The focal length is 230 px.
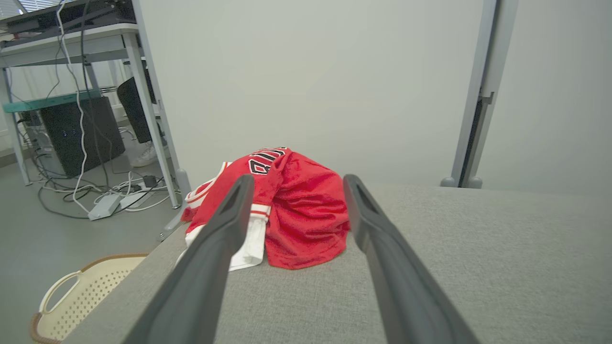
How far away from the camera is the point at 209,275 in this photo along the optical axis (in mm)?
67

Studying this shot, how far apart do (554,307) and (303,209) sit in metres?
0.273

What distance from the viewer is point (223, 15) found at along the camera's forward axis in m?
0.662

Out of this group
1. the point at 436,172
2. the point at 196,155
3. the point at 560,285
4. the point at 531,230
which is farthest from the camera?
the point at 196,155

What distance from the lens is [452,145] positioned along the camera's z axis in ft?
2.303

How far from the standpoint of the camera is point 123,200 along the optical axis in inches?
41.83

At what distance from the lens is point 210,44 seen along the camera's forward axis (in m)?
0.699

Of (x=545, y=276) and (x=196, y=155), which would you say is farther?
(x=196, y=155)

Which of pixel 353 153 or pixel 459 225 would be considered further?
pixel 353 153

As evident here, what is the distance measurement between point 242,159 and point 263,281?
18.6 cm

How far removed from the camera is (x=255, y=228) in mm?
289

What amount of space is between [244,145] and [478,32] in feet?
2.481

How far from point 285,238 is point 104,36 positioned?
1.127 metres

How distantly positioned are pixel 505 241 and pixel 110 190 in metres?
1.553

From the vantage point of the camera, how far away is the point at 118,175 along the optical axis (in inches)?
53.20

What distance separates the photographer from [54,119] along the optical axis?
1276 mm

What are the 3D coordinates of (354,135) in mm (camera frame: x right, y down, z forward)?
(151, -151, 741)

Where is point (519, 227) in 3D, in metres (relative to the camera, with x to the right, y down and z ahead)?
(0.295, 0.063, 0.312)

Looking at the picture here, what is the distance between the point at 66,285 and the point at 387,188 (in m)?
0.886

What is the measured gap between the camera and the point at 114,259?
586mm

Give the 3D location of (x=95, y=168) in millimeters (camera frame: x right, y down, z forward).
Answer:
(-1423, -95, 1498)

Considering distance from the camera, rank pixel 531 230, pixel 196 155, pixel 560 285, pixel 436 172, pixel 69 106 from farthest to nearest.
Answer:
pixel 69 106
pixel 196 155
pixel 436 172
pixel 531 230
pixel 560 285

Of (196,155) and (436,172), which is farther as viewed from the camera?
(196,155)
